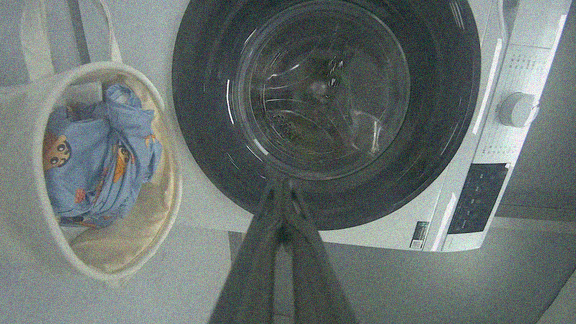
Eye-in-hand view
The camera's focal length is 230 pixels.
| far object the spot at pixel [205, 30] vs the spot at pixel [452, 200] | The spot at pixel [452, 200]. |
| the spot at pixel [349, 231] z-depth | 52 centimetres. |
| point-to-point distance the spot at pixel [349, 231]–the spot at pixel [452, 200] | 22 centimetres. |
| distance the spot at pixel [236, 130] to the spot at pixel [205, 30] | 18 centimetres. |
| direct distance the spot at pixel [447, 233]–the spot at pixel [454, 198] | 8 centimetres. |
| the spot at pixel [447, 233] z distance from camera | 49 centimetres. |
